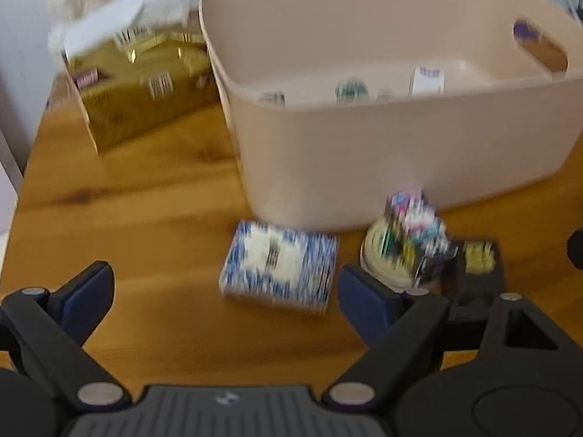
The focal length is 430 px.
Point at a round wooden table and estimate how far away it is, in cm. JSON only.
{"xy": [141, 206], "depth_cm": 32.7}
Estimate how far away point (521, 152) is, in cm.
24.5
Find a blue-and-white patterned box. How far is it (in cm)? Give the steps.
Position in the image: (279, 269)
Opposite edges: (271, 305), (285, 228)
Size in pixels = sqrt((285 - 271)^2 + (305 - 228)^2) = 78 px
Actual size: about 4.9 cm
Distance from the camera = focal length * actual size / size in pixels = 430 * 4.9 / 78 = 27.0 cm
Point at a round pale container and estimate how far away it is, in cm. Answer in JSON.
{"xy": [385, 263], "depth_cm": 24.2}
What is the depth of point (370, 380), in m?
0.06
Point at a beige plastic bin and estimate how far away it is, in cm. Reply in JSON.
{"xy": [399, 114], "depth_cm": 20.1}
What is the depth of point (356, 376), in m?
0.07
